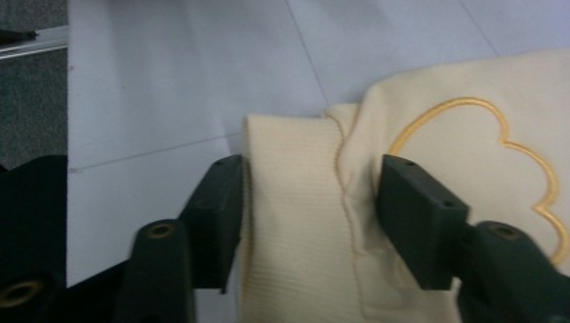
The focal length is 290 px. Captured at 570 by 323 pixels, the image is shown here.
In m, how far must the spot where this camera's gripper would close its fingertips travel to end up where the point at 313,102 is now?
0.037

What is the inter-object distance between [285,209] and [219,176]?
0.023 meters

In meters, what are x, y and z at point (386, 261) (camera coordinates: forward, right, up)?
(0.087, 0.030, -0.030)

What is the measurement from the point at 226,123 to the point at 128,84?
0.159 ft

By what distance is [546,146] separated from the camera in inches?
4.73

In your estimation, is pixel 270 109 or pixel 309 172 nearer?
pixel 309 172

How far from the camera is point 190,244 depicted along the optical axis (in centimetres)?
6.3

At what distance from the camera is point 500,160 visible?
0.369 ft

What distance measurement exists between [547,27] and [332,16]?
0.376 feet

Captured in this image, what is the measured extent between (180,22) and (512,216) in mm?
166

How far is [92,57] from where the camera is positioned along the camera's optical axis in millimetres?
134

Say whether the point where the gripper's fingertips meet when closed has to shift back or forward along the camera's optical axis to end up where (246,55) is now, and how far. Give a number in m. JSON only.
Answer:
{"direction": "forward", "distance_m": 0.025}

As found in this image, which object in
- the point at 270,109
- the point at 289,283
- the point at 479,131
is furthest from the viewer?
the point at 270,109

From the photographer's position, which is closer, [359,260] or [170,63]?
[359,260]

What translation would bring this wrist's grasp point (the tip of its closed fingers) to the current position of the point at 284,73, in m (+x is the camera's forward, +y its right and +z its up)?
(0.023, -0.009, 0.047)

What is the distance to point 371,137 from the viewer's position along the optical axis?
98 millimetres

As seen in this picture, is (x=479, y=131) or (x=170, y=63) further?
(x=170, y=63)

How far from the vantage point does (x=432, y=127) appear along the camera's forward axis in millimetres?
104

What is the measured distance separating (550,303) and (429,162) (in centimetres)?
6.1

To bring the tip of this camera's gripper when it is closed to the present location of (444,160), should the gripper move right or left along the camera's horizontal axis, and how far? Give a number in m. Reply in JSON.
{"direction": "right", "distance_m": 0.047}

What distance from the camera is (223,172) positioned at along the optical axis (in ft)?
0.269

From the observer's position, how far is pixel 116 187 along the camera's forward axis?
111 millimetres

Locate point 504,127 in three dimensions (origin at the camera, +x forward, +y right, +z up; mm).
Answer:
(111, 84, 13)

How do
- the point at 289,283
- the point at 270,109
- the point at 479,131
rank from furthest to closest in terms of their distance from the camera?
the point at 270,109
the point at 479,131
the point at 289,283

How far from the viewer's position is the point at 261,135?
0.315ft

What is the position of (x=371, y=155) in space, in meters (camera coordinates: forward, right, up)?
(0.096, 0.029, 0.002)
